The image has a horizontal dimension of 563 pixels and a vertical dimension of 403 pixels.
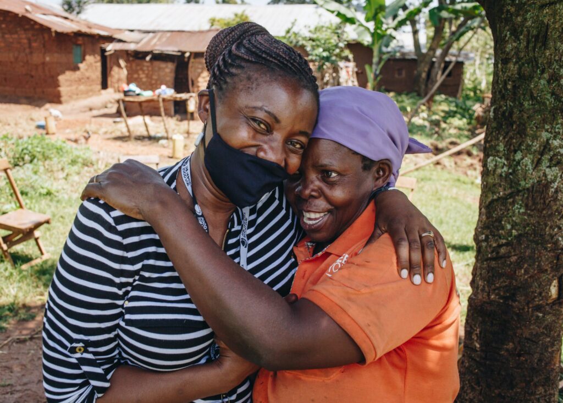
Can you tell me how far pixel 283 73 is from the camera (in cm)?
152

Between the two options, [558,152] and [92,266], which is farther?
[558,152]

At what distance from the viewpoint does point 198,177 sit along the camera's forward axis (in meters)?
1.68

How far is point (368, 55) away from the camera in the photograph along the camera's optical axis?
21516 mm

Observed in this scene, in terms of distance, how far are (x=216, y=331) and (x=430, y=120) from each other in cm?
1529

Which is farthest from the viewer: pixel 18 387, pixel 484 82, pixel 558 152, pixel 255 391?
pixel 484 82

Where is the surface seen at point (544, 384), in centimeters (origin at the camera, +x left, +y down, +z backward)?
(-130, 90, -231)

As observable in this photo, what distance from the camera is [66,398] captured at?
154cm

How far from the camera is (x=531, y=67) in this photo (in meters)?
2.04

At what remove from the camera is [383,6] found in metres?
10.6

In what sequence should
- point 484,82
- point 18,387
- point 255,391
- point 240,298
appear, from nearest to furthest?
point 240,298 < point 255,391 < point 18,387 < point 484,82

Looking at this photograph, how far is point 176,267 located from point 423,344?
83cm

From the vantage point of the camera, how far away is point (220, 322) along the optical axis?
1.35m

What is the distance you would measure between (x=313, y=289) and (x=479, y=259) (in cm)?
133

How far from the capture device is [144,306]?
1.47 m

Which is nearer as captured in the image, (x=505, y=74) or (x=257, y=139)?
(x=257, y=139)

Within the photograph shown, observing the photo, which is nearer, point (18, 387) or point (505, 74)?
point (505, 74)

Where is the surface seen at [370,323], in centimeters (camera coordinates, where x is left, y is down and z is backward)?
(-25, 35, -133)

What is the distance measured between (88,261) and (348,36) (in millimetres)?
18484

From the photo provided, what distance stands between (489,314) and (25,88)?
18.9 meters

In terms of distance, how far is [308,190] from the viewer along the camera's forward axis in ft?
5.85

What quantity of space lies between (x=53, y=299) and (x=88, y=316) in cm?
13

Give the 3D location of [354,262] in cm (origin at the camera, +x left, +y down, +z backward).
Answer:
(-23, 19, -146)
